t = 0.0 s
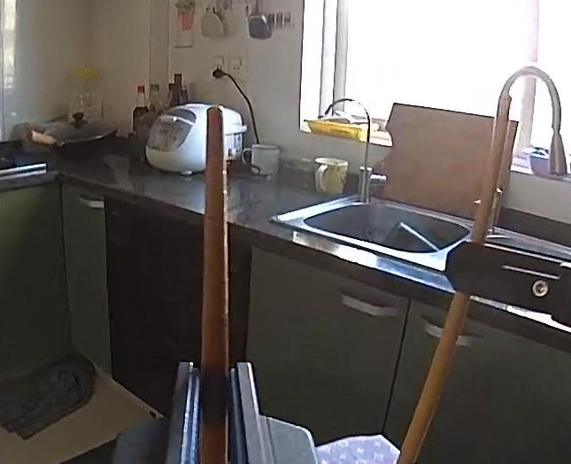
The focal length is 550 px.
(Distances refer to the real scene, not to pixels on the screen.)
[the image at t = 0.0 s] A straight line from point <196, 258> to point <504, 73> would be 0.99 m long.
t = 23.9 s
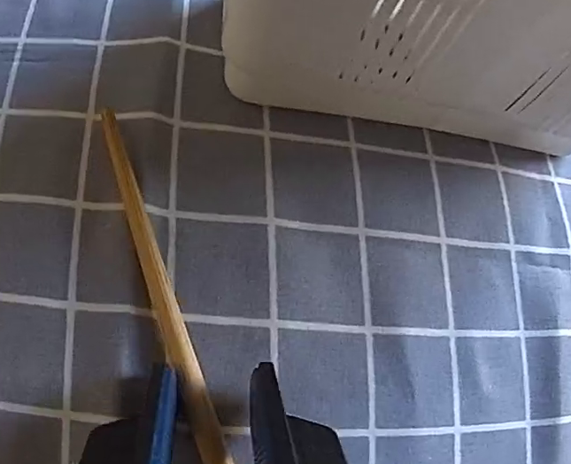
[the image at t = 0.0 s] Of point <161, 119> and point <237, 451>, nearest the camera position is point <237, 451>.
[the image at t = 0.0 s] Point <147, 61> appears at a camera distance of 2.05 m.
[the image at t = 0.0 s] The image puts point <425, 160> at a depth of 1.47 m.
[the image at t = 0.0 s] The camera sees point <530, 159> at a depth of 1.32 m.
